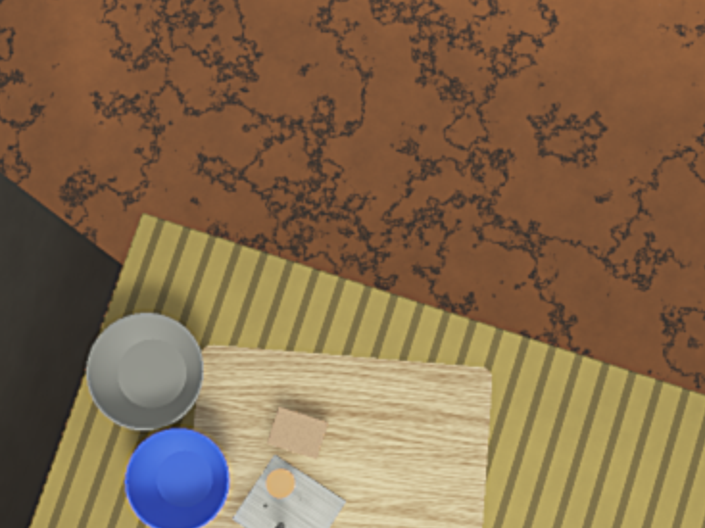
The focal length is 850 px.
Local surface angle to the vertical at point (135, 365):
90°
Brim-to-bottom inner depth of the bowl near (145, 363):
35 millimeters
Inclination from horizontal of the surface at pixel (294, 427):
0°
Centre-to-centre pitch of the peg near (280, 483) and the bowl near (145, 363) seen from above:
199 millimeters
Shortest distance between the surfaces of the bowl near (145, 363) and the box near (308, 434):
91 millimeters
